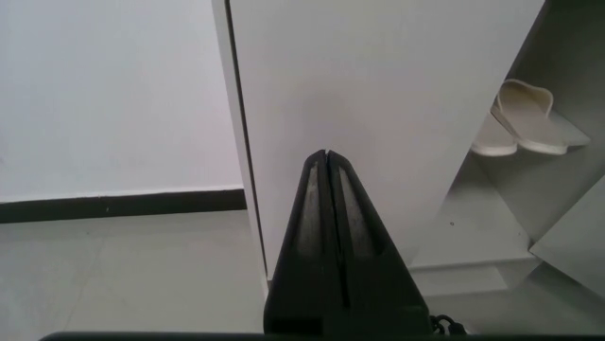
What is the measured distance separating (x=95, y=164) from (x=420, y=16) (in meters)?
0.68

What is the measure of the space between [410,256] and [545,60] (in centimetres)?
39.3

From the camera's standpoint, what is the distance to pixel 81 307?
1.998 feet

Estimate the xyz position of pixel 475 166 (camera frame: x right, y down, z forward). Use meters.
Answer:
(0.386, -0.014, 0.684)

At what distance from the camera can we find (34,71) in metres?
0.52

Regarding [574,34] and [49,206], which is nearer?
[574,34]

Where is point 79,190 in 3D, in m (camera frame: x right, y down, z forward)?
(-0.499, 0.041, 0.698)

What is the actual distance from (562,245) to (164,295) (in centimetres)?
71.8

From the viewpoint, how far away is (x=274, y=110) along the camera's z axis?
0.27 meters

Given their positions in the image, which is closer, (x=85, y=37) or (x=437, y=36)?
(x=437, y=36)

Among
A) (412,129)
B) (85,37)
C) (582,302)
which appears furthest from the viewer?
(582,302)

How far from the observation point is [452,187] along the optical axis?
2.117 feet

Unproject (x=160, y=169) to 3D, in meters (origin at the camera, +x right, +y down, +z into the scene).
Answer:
(-0.305, -0.008, 0.673)

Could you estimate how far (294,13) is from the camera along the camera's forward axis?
214mm

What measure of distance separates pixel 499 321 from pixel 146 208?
79.0 cm

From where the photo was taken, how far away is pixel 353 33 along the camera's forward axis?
0.754ft

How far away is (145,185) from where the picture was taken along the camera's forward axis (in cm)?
70.1

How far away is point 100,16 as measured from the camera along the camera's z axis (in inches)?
18.31

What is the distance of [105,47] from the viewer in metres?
0.50

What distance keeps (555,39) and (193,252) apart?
77.8 centimetres

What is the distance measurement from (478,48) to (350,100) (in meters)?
0.11

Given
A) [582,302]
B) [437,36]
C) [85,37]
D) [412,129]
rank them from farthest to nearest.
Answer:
[582,302] → [85,37] → [412,129] → [437,36]

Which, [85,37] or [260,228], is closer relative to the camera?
[260,228]
